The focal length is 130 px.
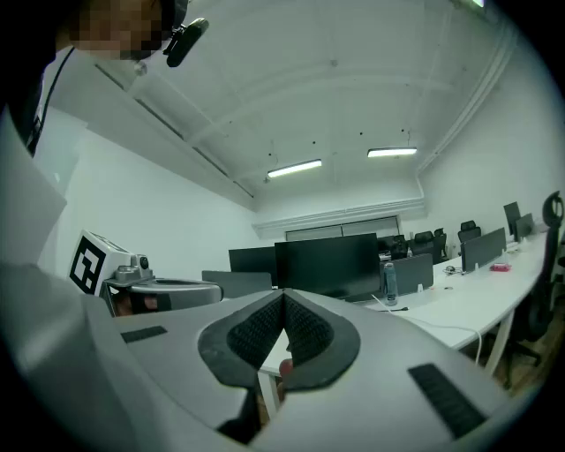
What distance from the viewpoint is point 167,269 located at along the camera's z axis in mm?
1487

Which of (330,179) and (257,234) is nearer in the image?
(330,179)

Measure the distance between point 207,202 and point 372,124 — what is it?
3890mm

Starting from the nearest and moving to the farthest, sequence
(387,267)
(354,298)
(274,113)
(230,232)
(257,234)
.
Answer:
(387,267) < (354,298) < (274,113) < (230,232) < (257,234)

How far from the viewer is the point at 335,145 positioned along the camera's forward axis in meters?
2.792

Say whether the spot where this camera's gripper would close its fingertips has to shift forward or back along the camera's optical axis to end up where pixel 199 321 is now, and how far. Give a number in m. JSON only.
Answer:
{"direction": "back", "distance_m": 0.059}

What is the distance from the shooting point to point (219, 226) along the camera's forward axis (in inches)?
110.57

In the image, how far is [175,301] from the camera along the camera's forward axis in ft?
0.314

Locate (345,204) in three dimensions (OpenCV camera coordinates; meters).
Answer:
(1.709, -0.563, 3.547)

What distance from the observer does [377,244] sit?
70.8cm

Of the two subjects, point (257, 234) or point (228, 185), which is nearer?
point (228, 185)

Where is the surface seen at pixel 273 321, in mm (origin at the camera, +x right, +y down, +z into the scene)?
(-9, 71, 85)

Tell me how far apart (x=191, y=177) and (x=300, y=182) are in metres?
3.022

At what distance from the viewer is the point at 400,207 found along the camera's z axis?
120.23 inches

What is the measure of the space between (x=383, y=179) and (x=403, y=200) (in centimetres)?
82.1

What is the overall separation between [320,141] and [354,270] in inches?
117.32

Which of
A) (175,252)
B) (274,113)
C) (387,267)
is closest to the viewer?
(387,267)

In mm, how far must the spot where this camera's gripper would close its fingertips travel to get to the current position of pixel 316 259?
661

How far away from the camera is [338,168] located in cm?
350.8

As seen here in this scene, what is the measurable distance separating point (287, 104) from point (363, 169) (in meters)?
2.828

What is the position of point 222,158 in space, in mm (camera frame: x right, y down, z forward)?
(-1588, -1668, 2995)

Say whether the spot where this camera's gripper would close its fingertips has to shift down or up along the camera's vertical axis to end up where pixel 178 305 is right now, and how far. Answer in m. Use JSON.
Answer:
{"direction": "down", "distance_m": 0.026}

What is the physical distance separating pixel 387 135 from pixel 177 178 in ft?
14.827

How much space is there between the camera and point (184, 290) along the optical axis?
0.340 ft

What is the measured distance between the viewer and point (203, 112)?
1416mm

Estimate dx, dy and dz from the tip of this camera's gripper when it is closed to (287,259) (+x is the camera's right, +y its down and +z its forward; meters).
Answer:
(0.021, 0.148, 0.630)

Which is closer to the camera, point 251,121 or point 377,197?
point 251,121
